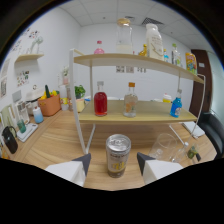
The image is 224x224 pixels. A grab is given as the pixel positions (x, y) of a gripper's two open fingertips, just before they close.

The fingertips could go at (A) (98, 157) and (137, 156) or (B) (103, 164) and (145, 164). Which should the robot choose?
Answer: A

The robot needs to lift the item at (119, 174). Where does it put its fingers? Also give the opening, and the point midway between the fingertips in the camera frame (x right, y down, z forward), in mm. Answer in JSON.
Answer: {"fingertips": [[102, 149], [133, 151]], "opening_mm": 75, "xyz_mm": [13, 89, 189]}

